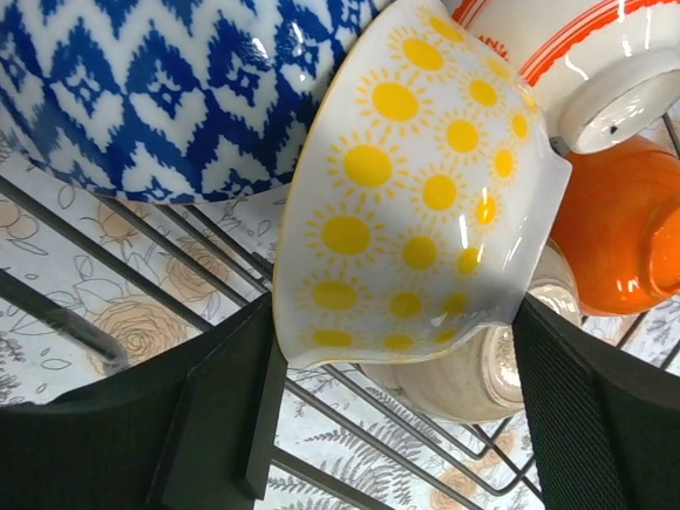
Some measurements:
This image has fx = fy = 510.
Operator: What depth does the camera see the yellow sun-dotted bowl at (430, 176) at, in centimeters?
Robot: 11.4 centimetres
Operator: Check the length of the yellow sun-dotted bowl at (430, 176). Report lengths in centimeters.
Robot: 9.1 centimetres
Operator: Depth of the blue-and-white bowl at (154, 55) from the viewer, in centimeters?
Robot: 9.9 centimetres
